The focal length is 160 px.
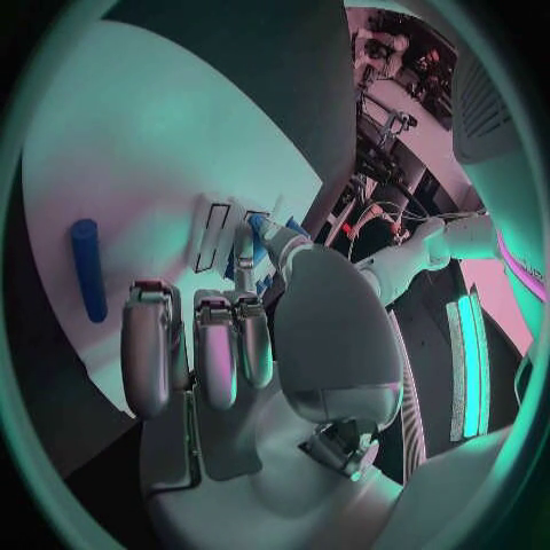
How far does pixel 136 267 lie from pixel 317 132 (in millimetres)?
238

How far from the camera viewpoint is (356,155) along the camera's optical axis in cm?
45.2

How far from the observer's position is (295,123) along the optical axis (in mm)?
131

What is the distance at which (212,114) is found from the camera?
0.229 ft

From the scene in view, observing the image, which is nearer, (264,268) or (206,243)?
(206,243)

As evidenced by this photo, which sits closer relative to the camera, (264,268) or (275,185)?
(275,185)

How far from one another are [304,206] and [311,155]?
0.333 feet

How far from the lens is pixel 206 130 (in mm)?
74

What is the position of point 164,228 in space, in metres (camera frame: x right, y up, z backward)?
(-0.074, 0.024, -0.089)

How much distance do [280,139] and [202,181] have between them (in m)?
0.086

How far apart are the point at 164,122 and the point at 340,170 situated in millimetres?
440

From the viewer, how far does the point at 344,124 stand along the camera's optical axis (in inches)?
8.83

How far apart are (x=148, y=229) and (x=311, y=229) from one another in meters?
0.453

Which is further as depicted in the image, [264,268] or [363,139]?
[363,139]

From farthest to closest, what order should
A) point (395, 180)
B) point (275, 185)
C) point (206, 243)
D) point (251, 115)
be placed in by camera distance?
point (395, 180) → point (275, 185) → point (206, 243) → point (251, 115)

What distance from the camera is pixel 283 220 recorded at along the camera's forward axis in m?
0.244

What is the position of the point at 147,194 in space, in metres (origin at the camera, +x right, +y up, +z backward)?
(-0.071, 0.036, -0.066)

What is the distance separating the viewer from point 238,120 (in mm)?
86

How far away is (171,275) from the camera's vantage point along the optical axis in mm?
116

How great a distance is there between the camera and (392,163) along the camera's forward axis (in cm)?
44.0

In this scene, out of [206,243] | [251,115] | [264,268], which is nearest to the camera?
[251,115]

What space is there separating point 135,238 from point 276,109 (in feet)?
0.438

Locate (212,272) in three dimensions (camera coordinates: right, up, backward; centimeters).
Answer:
(-6.7, 0.1, -16.7)
